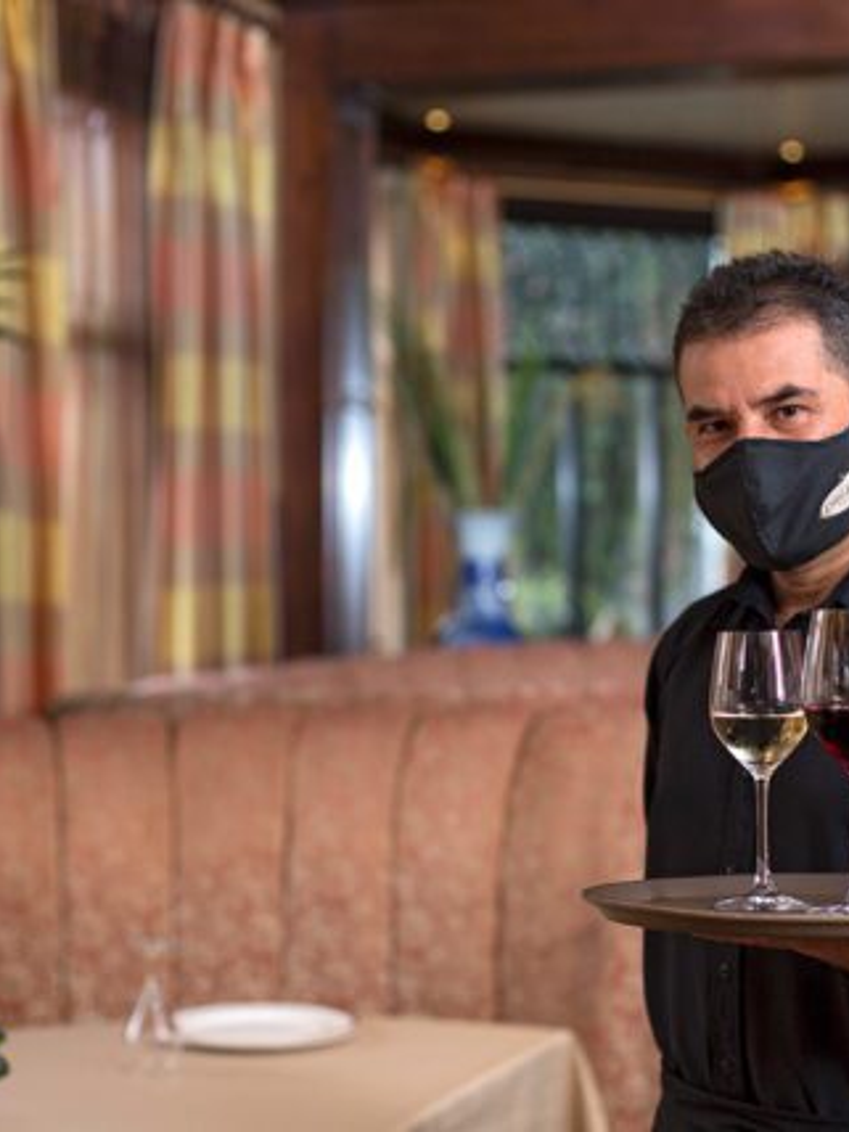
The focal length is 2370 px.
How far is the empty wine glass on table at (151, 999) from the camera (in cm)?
301.2
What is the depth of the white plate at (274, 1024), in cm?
317.8
